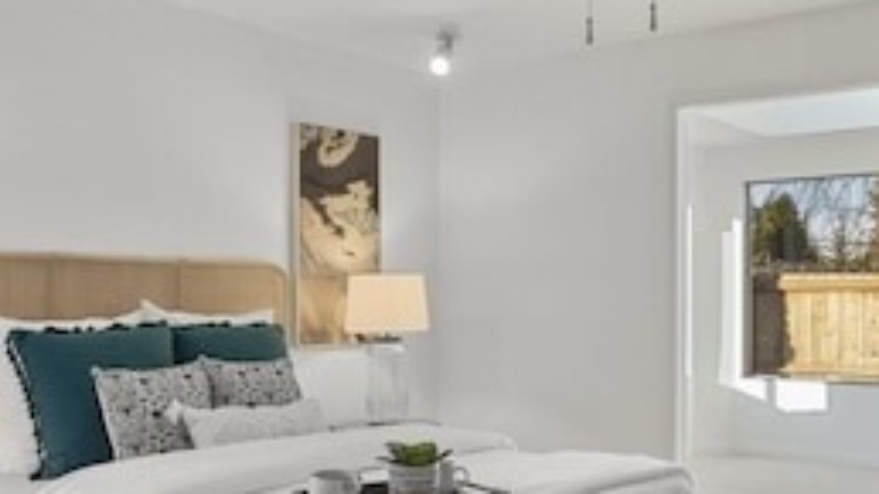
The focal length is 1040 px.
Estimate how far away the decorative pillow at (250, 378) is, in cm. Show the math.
Opposite edges: (207, 382), (299, 382)
Actual size ≈ 33.2 cm
Size in pixels = 299 − 207 = 92 px
Depth = focal length × actual size ÷ size in pixels = 1040 × 33.2 ÷ 92 = 375.3 cm
